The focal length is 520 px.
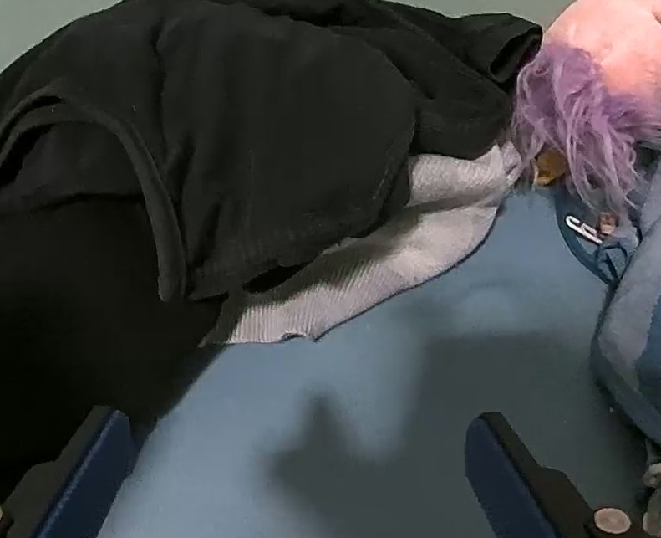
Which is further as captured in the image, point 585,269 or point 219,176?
point 585,269

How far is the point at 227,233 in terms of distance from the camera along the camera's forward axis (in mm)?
241

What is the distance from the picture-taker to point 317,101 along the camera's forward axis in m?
0.257

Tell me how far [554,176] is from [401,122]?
17.6 centimetres

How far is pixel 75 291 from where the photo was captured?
9.56 inches

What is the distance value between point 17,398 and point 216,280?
124mm

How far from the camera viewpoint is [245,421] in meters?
0.264

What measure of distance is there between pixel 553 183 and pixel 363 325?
0.689 ft

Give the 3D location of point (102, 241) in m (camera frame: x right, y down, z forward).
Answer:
(-0.118, -0.014, 0.250)

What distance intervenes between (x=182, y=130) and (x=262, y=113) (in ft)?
0.134

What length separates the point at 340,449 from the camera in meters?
0.255

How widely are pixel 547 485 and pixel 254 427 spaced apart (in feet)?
0.658

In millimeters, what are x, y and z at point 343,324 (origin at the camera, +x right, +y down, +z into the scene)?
(8, 33, 311)

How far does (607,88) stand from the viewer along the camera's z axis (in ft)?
0.952

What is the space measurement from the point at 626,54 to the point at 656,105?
0.130 feet

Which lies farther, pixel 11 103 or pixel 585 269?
pixel 585 269

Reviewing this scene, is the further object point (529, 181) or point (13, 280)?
point (529, 181)

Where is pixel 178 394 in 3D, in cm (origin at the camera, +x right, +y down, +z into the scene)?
(-8.3, 6.9, 27.0)

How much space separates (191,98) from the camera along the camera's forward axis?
9.73 inches

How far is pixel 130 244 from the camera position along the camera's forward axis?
252mm

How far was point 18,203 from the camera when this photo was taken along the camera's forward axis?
0.829 ft
